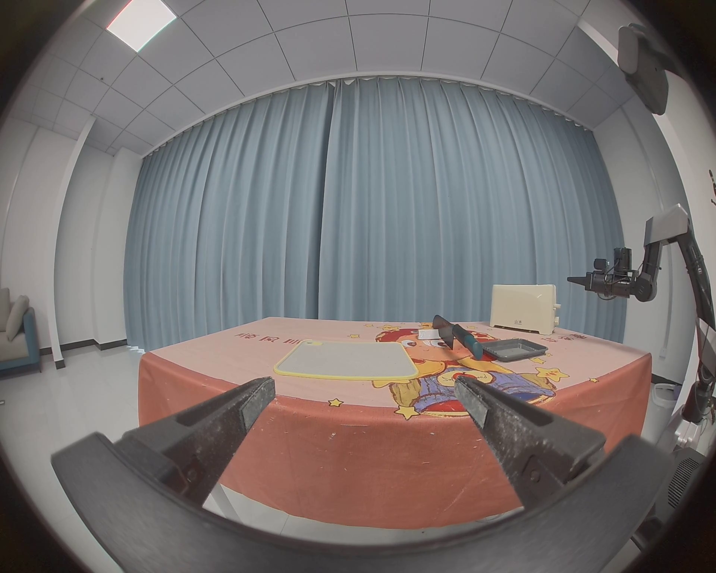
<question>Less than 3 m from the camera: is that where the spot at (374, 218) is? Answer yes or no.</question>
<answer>Yes.</answer>
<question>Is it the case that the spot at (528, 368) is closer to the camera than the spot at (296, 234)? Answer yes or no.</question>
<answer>Yes.</answer>
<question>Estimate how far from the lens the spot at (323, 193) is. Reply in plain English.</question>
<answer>1.32 m.</answer>
